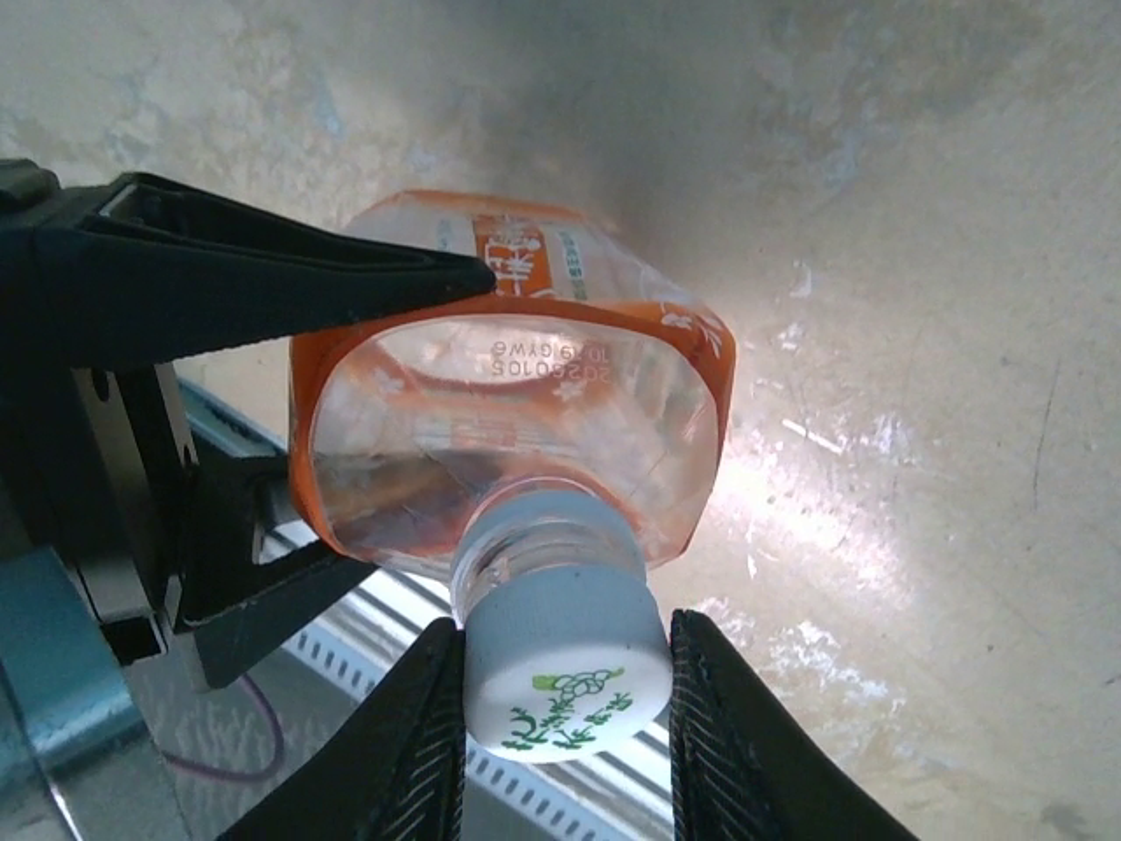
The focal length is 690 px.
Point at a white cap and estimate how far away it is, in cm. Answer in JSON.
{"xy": [570, 670], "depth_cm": 8.4}
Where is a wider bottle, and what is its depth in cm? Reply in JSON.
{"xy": [512, 445], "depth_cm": 13.7}
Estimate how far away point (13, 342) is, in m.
0.100
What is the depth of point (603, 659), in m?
0.084
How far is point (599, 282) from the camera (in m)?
0.154
